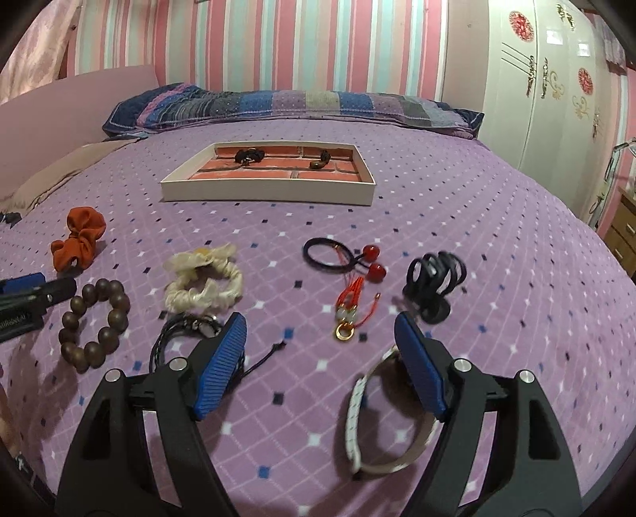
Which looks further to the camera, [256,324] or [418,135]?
[418,135]

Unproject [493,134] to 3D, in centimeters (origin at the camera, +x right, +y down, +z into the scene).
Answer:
(101.6, -68.6, 102.2)

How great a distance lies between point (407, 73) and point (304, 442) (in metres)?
1.981

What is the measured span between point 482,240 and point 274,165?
1.285 ft

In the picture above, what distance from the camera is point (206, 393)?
0.214 ft

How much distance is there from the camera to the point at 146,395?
0.057m

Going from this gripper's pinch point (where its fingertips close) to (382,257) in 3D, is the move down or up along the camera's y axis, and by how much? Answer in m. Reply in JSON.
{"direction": "up", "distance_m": 0.033}

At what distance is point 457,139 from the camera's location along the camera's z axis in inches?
39.06

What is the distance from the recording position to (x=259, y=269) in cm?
22.1

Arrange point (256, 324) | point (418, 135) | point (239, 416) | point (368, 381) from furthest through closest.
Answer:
point (418, 135), point (256, 324), point (368, 381), point (239, 416)

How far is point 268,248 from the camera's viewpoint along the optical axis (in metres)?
0.246

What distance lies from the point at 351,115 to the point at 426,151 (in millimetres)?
536

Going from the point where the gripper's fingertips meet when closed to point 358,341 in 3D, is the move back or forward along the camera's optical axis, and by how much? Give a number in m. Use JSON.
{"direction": "forward", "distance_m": 0.035}

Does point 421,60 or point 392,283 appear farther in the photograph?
point 421,60

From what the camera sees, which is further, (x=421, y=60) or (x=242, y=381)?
(x=421, y=60)

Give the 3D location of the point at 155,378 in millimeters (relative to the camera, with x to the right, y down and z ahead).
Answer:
(-54, 42, 61)

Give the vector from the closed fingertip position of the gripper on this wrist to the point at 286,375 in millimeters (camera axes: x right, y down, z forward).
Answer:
(-21, 42, 13)

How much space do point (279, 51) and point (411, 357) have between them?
6.294 ft

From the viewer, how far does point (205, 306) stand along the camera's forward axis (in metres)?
0.158

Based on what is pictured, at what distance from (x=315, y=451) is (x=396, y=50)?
200.4cm

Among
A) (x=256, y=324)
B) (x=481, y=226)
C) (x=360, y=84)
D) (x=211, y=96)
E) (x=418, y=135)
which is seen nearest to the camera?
(x=256, y=324)

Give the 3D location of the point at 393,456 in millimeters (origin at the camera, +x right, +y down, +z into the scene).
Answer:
(44, 118, 101)

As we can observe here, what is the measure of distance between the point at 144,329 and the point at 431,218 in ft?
1.179

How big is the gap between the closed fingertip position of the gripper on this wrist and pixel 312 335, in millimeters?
45

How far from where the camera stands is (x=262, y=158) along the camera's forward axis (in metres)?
0.485

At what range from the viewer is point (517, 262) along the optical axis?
0.237m

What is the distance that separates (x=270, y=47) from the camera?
1262 mm
